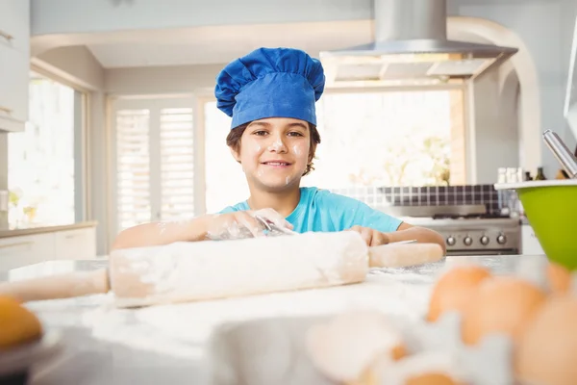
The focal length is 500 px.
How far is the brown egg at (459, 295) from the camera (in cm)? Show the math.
Edges: (475, 265), (431, 321)
Physical span ≈ 4.8 cm
Apparent span = sqrt((475 - 431)^2 + (321 - 265)^2) = 71 px
Distance from the camera = focal length * physical span / apparent span = 500 * 4.8 / 71 = 33.8 cm
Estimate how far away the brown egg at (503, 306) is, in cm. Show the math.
Edges: (523, 279), (467, 343)
Physical span ≈ 4.5 cm
Apparent span = sqrt((523 - 467)^2 + (343 - 279)^2) = 85 px
Distance from the camera = focal length * physical span / apparent span = 500 * 4.5 / 85 = 26.5 cm
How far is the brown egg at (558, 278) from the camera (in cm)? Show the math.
Edges: (558, 264), (558, 294)
Physical span ≈ 1.9 cm
Apparent span = 294 - 264 = 30 px
Distance from the camera = focal length * physical span / apparent span = 500 * 1.9 / 30 = 31.7 cm
